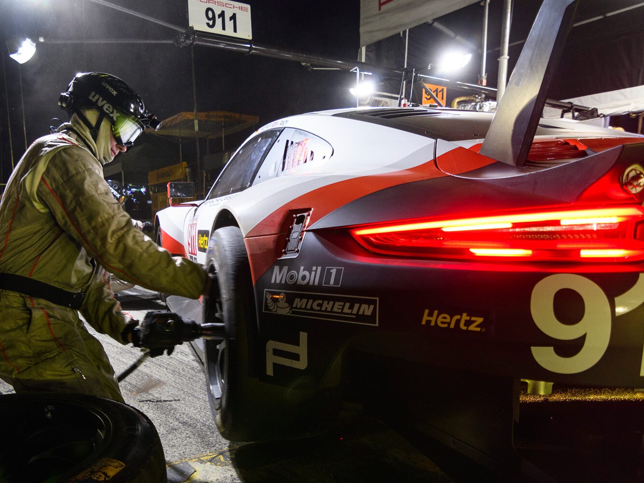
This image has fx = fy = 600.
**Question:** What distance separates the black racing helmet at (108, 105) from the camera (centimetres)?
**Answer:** Somewhere near 203.4 cm.

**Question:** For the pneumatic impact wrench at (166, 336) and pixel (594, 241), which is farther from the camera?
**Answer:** Farther: the pneumatic impact wrench at (166, 336)

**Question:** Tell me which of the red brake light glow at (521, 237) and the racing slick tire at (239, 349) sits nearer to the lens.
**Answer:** The red brake light glow, by the look of it.

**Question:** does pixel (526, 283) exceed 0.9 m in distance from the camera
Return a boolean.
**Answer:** True

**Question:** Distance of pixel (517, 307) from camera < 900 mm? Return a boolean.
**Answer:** False

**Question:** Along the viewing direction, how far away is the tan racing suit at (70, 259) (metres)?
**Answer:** Roughly 1.886 m from the viewpoint.

